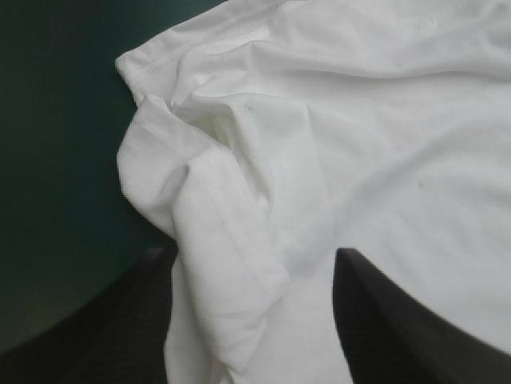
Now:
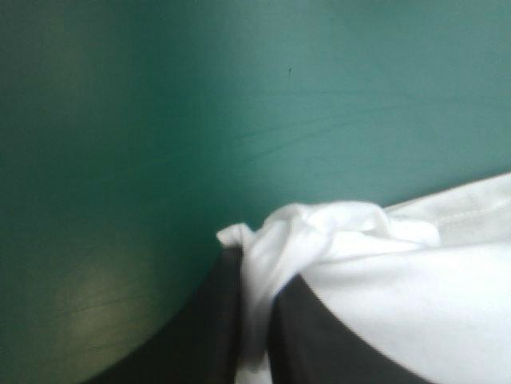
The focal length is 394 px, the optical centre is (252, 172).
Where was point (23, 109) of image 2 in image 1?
[29, 38]
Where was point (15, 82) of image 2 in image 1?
[24, 25]
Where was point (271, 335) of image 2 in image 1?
on the gripper
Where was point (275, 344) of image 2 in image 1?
on the gripper
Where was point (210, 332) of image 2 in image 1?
on the gripper
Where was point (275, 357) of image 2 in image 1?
on the gripper
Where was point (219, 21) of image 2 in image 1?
out of view
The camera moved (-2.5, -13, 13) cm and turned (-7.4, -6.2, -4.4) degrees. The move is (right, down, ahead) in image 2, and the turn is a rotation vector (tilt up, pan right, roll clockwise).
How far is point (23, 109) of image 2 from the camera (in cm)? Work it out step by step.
Same point in image 1: (29, 38)
Lens distortion: small
With the camera's turn undone = (29, 38) rotated by (7.4, 6.2, 4.4) degrees = (84, -28)
Disparity in y = -28 - 109 = -137 px
Pixels from centre = -28 - 172 = -200 px
Depth = (focal length · move down - pixels from centre · move ahead) / disparity = (394 · (-13) - (-200) · 13) / (-137) = (-5122 - (-2600)) / (-137) = -2522 / (-137) = 18.4 cm
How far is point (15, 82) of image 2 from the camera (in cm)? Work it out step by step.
Same point in image 1: (24, 25)
Lens distortion: small
With the camera's turn undone = (24, 25) rotated by (7.4, 6.2, 4.4) degrees = (80, -42)
Disparity in y = -42 - 82 = -124 px
Pixels from centre = -42 - 172 = -214 px
Depth = (focal length · move down - pixels from centre · move ahead) / disparity = (394 · (-13) - (-214) · 13) / (-124) = (-5122 - (-2782)) / (-124) = -2340 / (-124) = 18.9 cm
